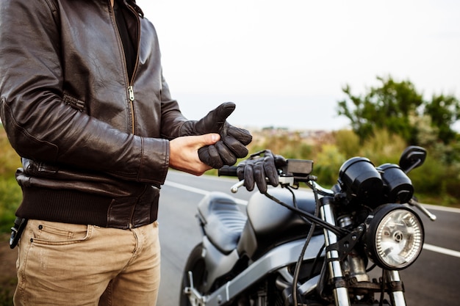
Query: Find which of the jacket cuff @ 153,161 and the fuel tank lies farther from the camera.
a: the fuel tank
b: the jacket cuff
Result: a
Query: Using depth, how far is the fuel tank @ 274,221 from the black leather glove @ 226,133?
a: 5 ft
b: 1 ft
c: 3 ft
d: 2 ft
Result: d
